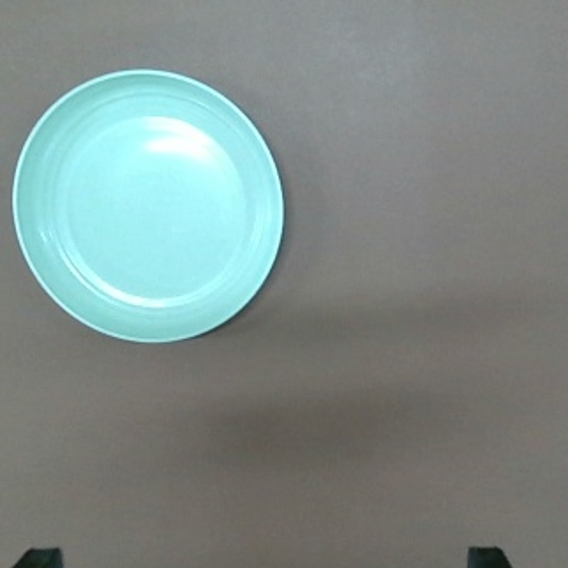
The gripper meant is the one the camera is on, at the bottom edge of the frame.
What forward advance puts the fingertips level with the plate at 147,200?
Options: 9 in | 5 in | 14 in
14 in

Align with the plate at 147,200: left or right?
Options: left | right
left

